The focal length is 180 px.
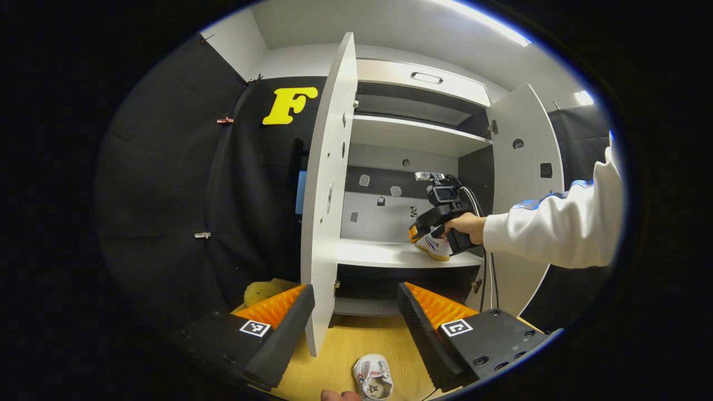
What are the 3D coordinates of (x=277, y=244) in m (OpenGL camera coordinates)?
(-0.384, -0.236, -0.783)

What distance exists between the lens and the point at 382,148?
706mm

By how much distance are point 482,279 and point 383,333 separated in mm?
376

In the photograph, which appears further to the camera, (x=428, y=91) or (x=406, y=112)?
(x=406, y=112)

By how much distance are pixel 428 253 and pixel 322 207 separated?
1.502 ft

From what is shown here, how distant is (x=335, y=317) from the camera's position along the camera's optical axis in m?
0.466

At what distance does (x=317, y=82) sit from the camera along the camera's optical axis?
30.71 inches

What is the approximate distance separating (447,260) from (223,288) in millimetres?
1174

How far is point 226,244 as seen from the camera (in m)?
0.751

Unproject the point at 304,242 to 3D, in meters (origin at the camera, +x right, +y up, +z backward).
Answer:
(-0.063, -0.056, -0.204)

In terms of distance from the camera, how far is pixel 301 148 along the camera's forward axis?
780 mm

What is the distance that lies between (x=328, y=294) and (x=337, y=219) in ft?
0.644

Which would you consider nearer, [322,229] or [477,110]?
[322,229]

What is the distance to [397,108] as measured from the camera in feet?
2.029

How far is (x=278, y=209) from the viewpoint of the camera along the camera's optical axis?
2.559 feet

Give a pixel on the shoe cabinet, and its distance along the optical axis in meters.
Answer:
(412, 134), 0.532 meters

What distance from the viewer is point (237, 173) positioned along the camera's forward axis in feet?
2.486

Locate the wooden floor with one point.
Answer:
[345, 350]

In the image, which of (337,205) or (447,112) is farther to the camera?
(447,112)
